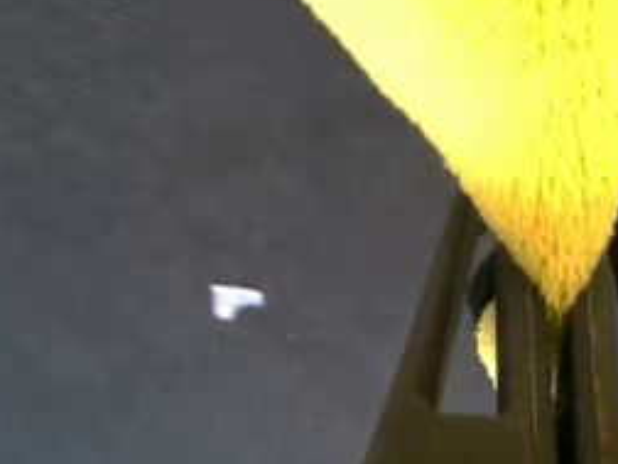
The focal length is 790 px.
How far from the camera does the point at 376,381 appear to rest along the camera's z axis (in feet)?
0.817

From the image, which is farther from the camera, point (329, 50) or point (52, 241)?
point (52, 241)

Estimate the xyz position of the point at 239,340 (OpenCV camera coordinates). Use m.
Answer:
(-0.019, 0.032, 0.241)

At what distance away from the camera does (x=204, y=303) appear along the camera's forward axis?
232mm

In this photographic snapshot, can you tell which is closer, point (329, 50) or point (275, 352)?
point (329, 50)

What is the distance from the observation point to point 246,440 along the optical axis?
277 millimetres

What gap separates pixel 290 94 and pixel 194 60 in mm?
21

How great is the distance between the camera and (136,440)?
0.928 feet

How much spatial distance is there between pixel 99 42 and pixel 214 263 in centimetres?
6.7

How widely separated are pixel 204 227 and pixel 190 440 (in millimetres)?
101

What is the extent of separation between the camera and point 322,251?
21.3 centimetres

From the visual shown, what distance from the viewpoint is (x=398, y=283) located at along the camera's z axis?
0.716ft

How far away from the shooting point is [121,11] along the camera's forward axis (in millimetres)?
172

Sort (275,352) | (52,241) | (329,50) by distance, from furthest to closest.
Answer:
(275,352), (52,241), (329,50)

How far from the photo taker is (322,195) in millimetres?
199

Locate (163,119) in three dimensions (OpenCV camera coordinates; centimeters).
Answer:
(-3.2, -2.5, 19.0)

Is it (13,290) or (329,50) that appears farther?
(13,290)

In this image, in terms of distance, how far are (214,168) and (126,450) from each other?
5.22 inches

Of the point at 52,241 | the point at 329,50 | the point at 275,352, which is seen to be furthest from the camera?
the point at 275,352

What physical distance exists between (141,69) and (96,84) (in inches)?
0.44

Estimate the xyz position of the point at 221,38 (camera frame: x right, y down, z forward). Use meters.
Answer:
(-0.017, -0.041, 0.173)

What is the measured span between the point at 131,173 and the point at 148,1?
46 millimetres

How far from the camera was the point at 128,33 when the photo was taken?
0.175 metres
